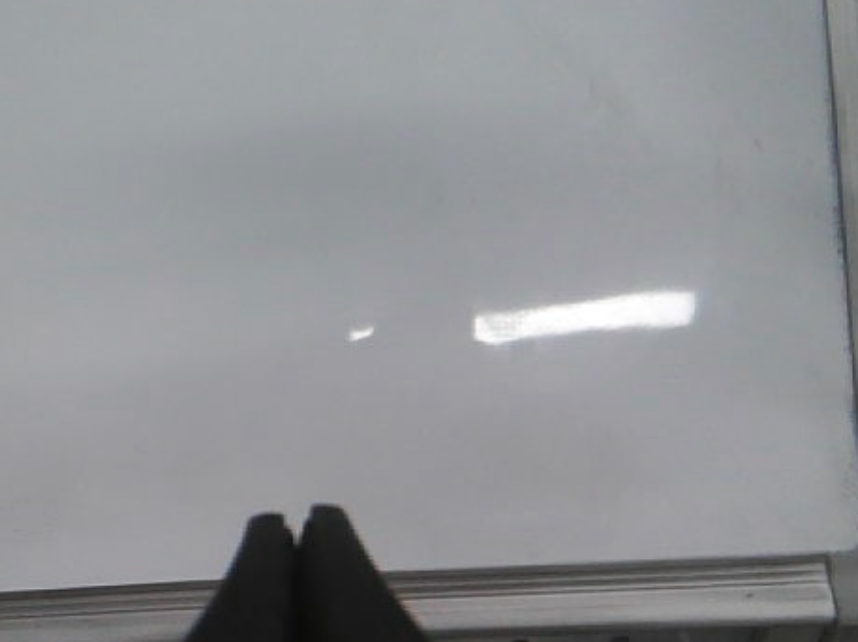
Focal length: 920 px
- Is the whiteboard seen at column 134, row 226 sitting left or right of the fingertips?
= left
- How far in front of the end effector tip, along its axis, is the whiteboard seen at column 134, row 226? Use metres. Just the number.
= 0.176
